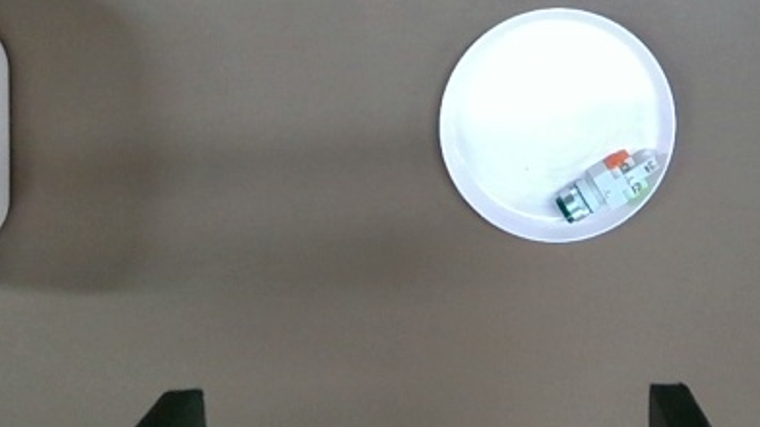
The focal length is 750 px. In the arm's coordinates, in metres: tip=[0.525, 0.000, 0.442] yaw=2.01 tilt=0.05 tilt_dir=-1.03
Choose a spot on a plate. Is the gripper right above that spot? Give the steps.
Plate: pixel (557, 90)
Going straight down, the gripper lands at: (488, 134)
Gap right in the image ≈ 0.056 m
Gap up in the image ≈ 0.034 m
Image right, in the arm's axes = (cos(yaw), sin(yaw)) = (cos(2.01), sin(2.01)) = (-0.425, 0.905)
Image up, in the arm's axes = (-sin(yaw), cos(yaw)) = (-0.905, -0.425)
Move = gap right × image right + gap up × image up = 0.056 × (-0.425, 0.905) + 0.034 × (-0.905, -0.425) = (-0.055, 0.036) m
Goal = tip + move = (0.525, 0.000) + (-0.055, 0.036) = (0.470, 0.036) m
Length of the move = √((-0.055)² + 0.036²) = 0.066 m
Lined up (within 0.02 m)? 0.066 ≥ 0.02, so no
